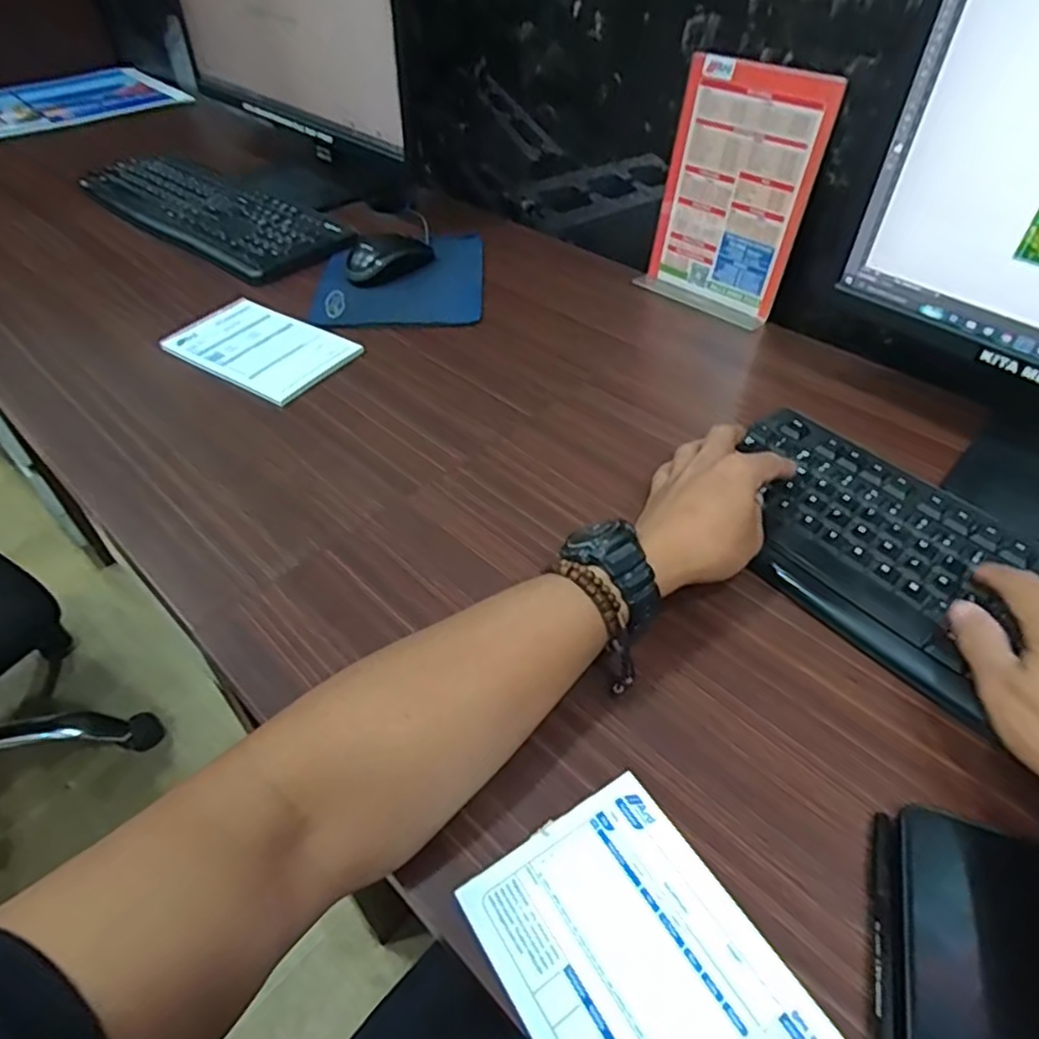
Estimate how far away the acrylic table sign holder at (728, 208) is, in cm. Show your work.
Endpoints: (773, 65), (689, 307)
True size ≈ 25.1 cm
Size in pixels = √((773 - 689)² + (307 - 65)²) = 256 px
Focal length ≈ 670 px
Distance from the camera = focal length · true size / size in pixels = 670 · 25.1 / 256 = 65.7 cm
